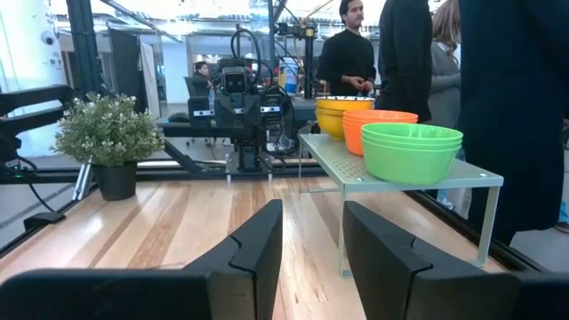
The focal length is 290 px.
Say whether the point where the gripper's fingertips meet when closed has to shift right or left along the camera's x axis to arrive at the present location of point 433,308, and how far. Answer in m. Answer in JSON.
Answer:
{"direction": "right", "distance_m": 0.016}

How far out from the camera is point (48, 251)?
0.434m

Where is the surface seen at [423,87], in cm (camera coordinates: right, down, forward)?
(63.0, -34.5, 131.1)

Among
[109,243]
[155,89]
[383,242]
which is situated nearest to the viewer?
[383,242]

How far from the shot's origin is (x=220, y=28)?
12.732 feet

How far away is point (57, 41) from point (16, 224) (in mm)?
3789

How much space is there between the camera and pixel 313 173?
800 millimetres

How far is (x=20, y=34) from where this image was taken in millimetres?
3092

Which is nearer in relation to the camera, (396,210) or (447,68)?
(396,210)

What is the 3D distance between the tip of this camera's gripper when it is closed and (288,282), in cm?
30.1

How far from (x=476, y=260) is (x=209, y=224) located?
17.06 inches

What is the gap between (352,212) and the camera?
9.5cm

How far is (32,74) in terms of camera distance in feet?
10.492

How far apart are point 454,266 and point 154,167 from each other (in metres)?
0.814

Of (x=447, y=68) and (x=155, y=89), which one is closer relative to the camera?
(x=447, y=68)

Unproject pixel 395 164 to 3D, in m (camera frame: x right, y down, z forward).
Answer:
(0.133, 0.001, 0.350)

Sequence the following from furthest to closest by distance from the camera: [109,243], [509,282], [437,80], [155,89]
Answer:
[155,89]
[437,80]
[109,243]
[509,282]

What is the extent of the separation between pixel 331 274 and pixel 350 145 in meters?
0.207

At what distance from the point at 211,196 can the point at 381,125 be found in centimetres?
40.8

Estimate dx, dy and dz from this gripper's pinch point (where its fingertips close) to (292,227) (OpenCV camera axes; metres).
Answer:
(0.002, 0.096, 0.409)

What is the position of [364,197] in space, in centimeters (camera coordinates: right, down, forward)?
(17.7, 7.8, 65.1)

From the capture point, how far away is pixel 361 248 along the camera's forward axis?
87 mm

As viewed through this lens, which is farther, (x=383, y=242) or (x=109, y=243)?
(x=109, y=243)

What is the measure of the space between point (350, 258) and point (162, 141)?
0.617 meters

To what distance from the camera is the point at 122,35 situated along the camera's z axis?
12.051 feet

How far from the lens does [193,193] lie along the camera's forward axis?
2.168 feet

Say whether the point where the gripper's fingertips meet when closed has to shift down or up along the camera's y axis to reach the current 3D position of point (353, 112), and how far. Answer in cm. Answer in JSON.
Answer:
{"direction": "up", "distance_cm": 10.5}
